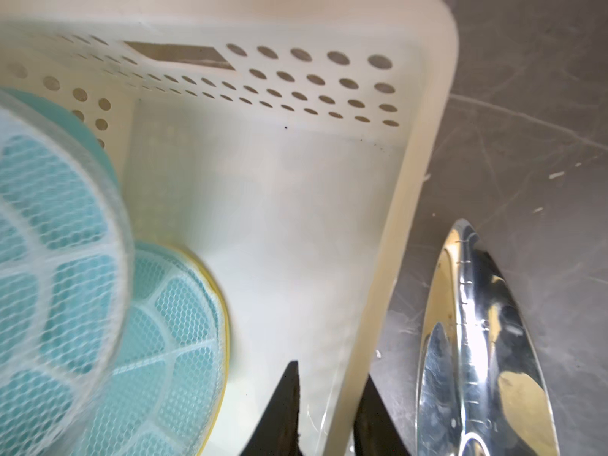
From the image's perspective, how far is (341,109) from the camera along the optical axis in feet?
0.38

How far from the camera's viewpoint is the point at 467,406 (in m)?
0.12

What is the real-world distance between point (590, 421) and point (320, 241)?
15.3 cm

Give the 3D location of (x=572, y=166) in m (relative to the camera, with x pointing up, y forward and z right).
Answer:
(0.027, 0.114, 0.129)

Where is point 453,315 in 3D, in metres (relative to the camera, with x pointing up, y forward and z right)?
(-0.040, 0.119, 0.072)

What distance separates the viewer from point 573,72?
0.11m

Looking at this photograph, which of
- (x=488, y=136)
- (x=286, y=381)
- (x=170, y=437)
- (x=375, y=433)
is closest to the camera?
(x=375, y=433)

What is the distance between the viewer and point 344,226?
0.501 feet

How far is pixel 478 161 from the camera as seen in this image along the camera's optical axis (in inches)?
5.11

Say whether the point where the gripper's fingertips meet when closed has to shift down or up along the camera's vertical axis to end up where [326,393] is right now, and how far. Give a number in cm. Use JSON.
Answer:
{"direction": "down", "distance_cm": 4.6}

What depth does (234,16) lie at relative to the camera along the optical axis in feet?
0.27

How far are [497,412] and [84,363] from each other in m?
0.18

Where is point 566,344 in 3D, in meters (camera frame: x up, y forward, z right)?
(-0.052, 0.114, 0.126)

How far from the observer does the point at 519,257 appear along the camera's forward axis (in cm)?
12.2

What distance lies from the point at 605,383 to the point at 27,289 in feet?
0.79

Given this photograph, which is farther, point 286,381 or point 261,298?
point 261,298

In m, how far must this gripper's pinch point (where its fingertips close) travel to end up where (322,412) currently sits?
0.09

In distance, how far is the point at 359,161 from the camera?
5.76 inches

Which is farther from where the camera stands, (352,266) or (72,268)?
(352,266)

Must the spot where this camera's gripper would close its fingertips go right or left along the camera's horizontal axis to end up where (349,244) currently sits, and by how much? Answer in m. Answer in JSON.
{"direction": "right", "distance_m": 0.021}

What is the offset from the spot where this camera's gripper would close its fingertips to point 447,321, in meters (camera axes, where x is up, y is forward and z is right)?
(0.008, 0.026, 0.064)

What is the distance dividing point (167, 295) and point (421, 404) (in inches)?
6.29

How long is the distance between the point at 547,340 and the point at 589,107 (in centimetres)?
10.6

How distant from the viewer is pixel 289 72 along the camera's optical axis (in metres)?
0.10

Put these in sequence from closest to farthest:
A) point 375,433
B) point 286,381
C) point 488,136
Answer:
point 375,433 → point 286,381 → point 488,136

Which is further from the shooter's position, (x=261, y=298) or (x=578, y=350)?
(x=261, y=298)

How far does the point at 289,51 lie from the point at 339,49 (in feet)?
0.06
